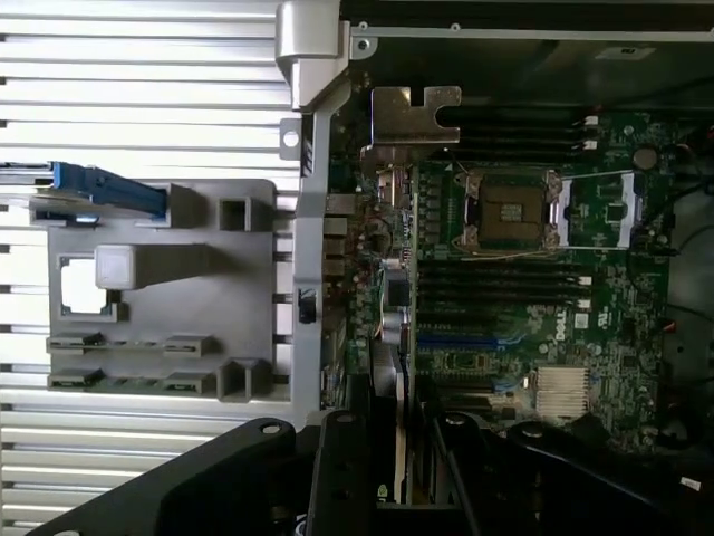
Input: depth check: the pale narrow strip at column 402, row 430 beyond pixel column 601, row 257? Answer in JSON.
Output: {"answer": false}
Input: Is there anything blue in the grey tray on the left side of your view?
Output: Yes, there is.
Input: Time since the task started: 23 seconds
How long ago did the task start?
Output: The task started 23 seconds ago.
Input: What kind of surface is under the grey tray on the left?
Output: A ribbed, light metallic surface.
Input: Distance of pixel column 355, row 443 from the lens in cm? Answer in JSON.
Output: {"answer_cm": 10.0}
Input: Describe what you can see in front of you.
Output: An open computer case with a green circuit board, slots and an exposed processor socket is on the right. On the left, a grey tray holding a few parts sits on a ribbed, light-coloured surface. Your black gripper reaches in from the bottom, with a circuit card seen edge-on and its metal bracket in the middle.
